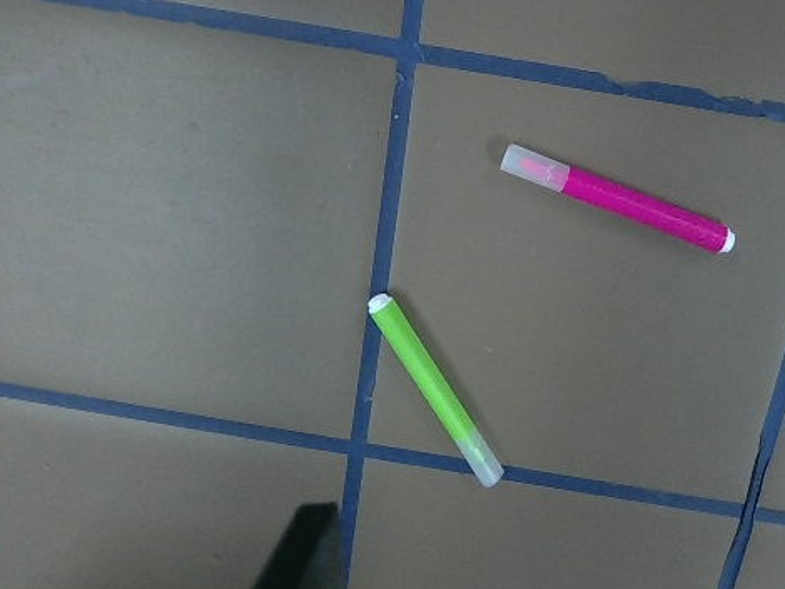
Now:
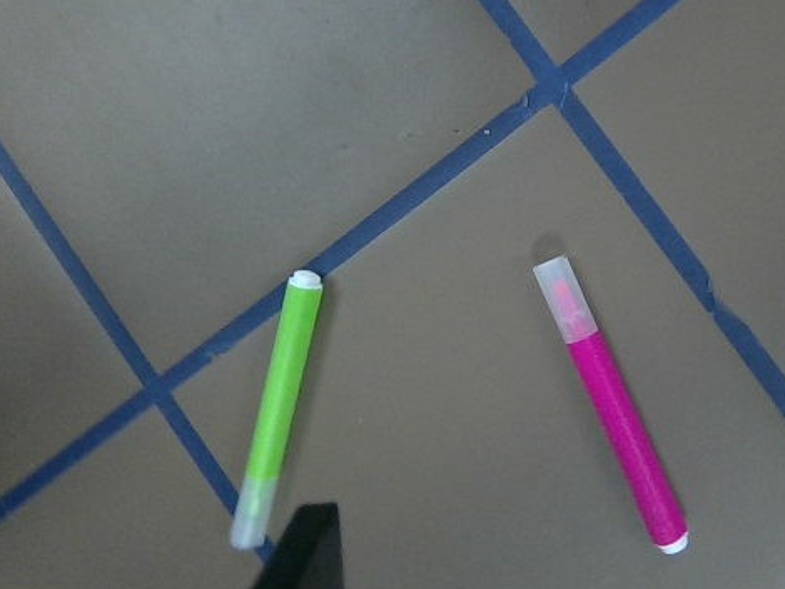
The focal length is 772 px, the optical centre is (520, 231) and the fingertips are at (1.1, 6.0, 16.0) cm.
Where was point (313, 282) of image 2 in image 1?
[384, 300]
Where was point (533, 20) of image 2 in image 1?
[358, 25]
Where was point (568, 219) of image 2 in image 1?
[493, 120]
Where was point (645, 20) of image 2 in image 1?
out of view
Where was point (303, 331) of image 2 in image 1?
[406, 332]
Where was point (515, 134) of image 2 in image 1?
[414, 101]
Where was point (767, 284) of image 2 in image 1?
[641, 47]
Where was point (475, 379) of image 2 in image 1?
[530, 263]
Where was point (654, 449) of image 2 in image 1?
[667, 202]
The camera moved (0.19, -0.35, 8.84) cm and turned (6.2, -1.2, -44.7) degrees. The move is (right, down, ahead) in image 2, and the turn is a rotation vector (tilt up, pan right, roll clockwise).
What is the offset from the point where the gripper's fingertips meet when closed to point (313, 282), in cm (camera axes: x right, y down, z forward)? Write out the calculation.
Same point in image 1: (384, 300)
Lens distortion: small
Corrected for the turn = (384, 300) rotated by (-6.2, 1.2, 44.7) degrees = (358, 266)
Shift in x = 358 - 313 = 45 px
Pixels from centre = 358 - 520 = -162 px
Depth = (focal length · move right - pixels from centre · move ahead) / shift = (772 · 0.19 - (-162) · 8.84) / 45 = (146.68 - (-1432.08)) / 45 = 1578.76 / 45 = 35.1 cm
Right of the camera = (x - centre x) · depth / focal length = (313 - 520) · 35.1 / 772 = -9.4 cm
Down from the camera = (y - centre y) · depth / focal length = (282 - 231) · 35.1 / 772 = 2.3 cm
From the fingertips = (right, down, depth) - fingertips = (-9.4, 2.3, 35.1) - (1.1, 6.0, 16.0) = (-10.5, -3.7, 19.1) cm
If I closed now, would that point be between the fingertips? no
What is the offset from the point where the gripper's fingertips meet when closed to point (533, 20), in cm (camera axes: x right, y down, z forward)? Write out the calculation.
Same point in image 1: (358, 25)
Lens distortion: small
Corrected for the turn = (358, 25) rotated by (-6.2, 1.2, 44.7) degrees = (533, 59)
Shift in y = 59 - 20 = 39 px
Pixels from centre = 59 - 231 = -172 px
Depth = (focal length · move down - pixels from centre · move ahead) / shift = (772 · (-0.35) - (-172) · 8.84) / 39 = (-270.2 - (-1520.48)) / 39 = 1250.28 / 39 = 32.1 cm
Right of the camera = (x - centre x) · depth / focal length = (533 - 520) · 32.1 / 772 = 0.5 cm
Down from the camera = (y - centre y) · depth / focal length = (20 - 231) · 32.1 / 772 = -8.8 cm
From the fingertips = (right, down, depth) - fingertips = (0.5, -8.8, 32.1) - (1.1, 6.0, 16.0) = (-0.6, -14.8, 16.1) cm
If I closed now, would that point be between the fingertips? no
